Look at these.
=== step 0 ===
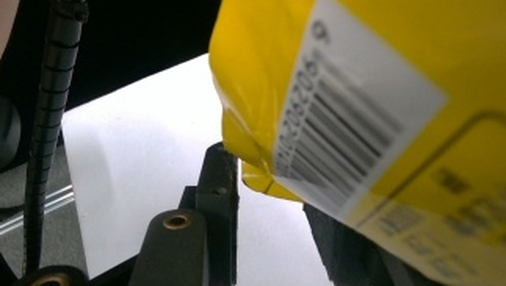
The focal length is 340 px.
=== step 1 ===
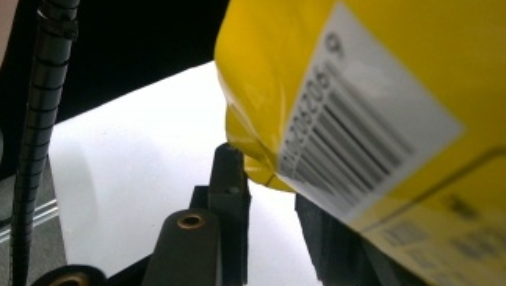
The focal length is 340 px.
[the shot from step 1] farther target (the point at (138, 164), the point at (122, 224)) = The point at (138, 164).
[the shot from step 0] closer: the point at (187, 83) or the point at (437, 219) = The point at (437, 219).
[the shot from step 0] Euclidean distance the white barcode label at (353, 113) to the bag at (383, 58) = 10 mm.
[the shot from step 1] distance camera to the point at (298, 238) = 242 mm.
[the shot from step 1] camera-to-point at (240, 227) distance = 85 mm.
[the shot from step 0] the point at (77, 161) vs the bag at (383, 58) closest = The bag at (383, 58).
